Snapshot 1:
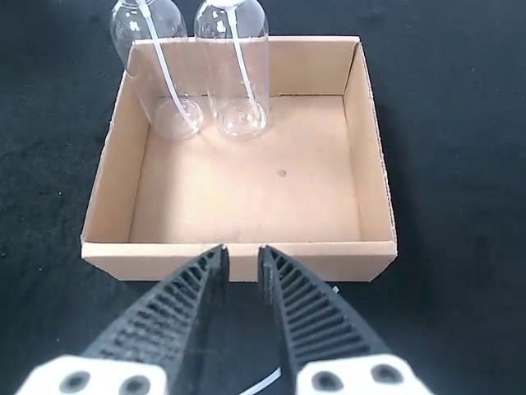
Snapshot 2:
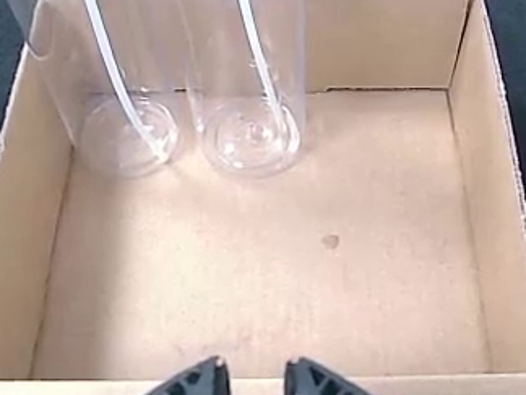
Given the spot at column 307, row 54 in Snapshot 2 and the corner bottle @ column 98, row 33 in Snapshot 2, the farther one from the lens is the spot at column 307, row 54 in Snapshot 2.
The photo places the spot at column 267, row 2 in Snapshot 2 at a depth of 22.8cm.
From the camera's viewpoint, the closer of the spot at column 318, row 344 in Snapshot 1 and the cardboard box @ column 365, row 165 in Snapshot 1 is the spot at column 318, row 344 in Snapshot 1.
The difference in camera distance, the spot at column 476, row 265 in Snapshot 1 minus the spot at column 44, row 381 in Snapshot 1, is 16.1cm.
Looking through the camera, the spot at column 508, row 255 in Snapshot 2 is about 22.3cm away.
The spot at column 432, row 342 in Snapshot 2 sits 23.9cm from the camera.
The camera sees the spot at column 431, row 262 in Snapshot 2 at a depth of 25.5cm.
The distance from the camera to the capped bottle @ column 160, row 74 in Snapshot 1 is 24.1cm.
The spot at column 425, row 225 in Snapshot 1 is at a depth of 24.9cm.
